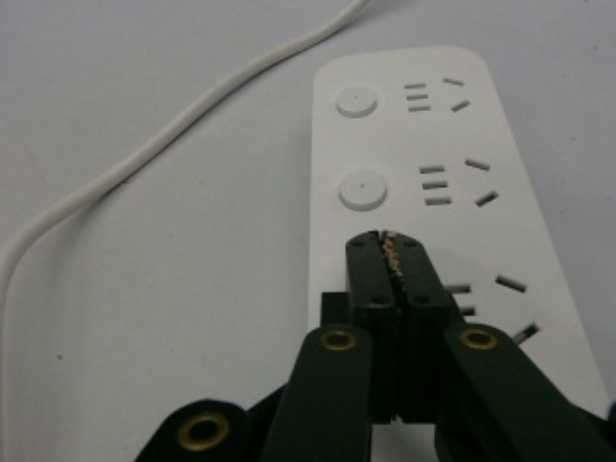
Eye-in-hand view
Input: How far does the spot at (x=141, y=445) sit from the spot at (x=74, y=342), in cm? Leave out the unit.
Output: 4.6
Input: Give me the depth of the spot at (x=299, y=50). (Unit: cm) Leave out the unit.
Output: 23.0
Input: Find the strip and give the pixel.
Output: (x=435, y=143)
